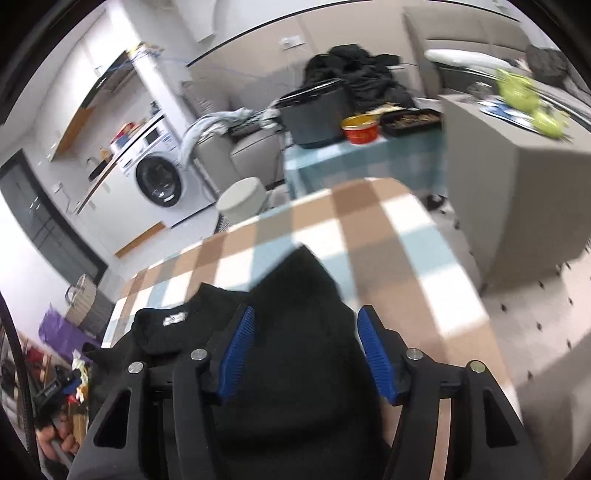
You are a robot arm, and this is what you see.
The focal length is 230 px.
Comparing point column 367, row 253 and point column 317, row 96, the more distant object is point column 317, row 96.
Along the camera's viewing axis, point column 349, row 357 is 177 millimetres out.
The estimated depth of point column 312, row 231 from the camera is 324 millimetres.
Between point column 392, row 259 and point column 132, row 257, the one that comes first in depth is point column 392, row 259.
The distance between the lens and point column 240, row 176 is 1463 millimetres.
